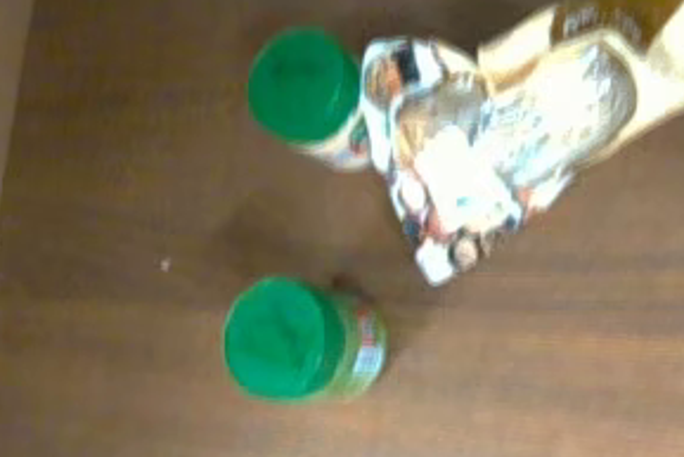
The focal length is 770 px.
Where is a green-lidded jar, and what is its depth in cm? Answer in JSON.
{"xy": [301, 337], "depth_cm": 41.1}
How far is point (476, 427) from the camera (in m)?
0.447
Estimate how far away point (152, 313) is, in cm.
56.4
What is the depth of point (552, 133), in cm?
43.1
